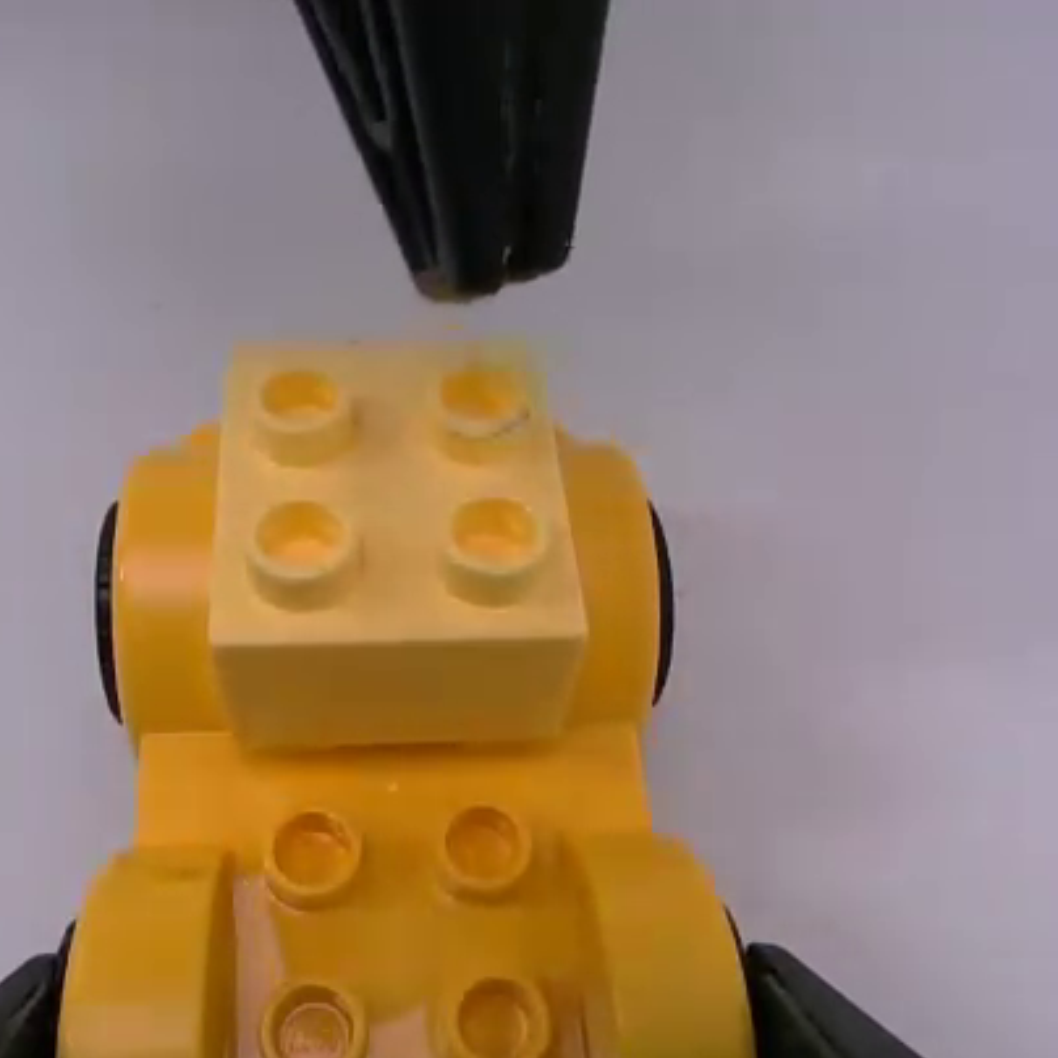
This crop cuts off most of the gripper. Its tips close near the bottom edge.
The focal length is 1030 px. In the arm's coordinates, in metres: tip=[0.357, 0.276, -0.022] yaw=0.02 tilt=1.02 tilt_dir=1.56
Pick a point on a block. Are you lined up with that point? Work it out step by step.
Block: at (391, 564)
Spot straight below the gripper: (411, 1011)
Gap right in the image ≈ -0.002 m
Gap up in the image ≈ 0.031 m
Image right, in the arm's axes = (cos(yaw), sin(yaw)) = (cos(0.02), sin(0.02)) = (1.000, 0.020)
Image up, in the arm's axes = (-sin(yaw), cos(yaw)) = (-0.020, 1.000)
Move = gap right × image right + gap up × image up = -0.002 × (1.000, 0.020) + 0.031 × (-0.020, 1.000) = (-0.003, 0.031) m
New position = tip + move = (0.357, 0.276) + (-0.003, 0.031) = (0.354, 0.307) m
Length of the move = √((-0.003)² + 0.031²) = 0.031 m
Lined up (within 0.02 m)? 0.031 ≥ 0.02, so no
